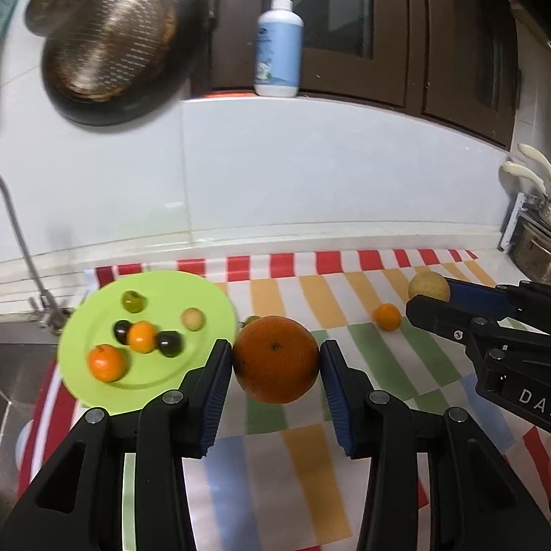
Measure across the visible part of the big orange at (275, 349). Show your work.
Physical size ≈ 3.9 cm
Edge pixels: (275, 315), (275, 404)
Size in the image = 404 − 315 = 89 px
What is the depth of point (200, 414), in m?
0.071
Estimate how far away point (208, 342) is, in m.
0.276
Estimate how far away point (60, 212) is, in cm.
30.4
